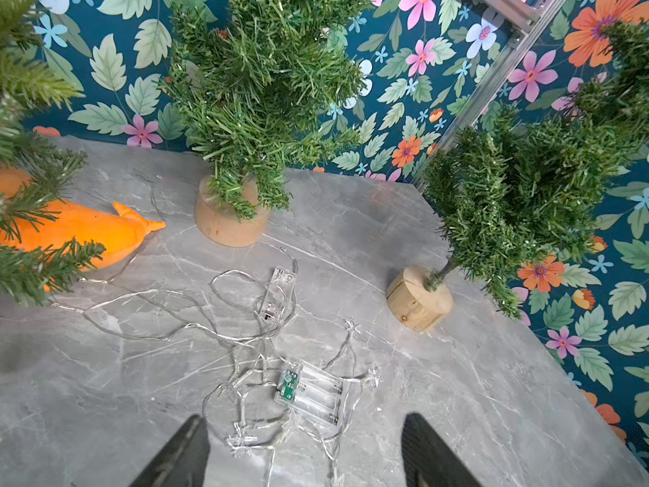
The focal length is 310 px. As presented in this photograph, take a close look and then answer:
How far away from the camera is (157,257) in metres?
0.383

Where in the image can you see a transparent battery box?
[308, 391]

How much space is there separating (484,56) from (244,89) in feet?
2.138

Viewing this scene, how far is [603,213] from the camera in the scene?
61.2cm

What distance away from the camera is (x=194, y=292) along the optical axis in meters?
0.372

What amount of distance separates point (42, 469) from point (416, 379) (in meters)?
0.407

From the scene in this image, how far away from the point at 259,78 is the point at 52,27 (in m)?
0.339

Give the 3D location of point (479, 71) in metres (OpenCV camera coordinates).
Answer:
(0.355, -0.369, 0.737)

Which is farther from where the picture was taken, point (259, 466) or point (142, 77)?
point (142, 77)

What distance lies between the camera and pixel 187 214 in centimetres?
45.4

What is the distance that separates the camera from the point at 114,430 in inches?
9.86

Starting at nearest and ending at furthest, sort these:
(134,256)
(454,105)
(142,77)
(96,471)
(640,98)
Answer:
(96,471), (640,98), (134,256), (142,77), (454,105)

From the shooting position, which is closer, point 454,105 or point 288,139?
point 288,139

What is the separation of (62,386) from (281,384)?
203 mm

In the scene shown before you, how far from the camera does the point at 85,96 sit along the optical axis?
452 mm

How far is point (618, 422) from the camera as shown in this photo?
0.599 metres

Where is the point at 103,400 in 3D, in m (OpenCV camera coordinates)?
(-0.199, 0.132, 0.261)

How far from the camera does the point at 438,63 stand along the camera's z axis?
2.215ft
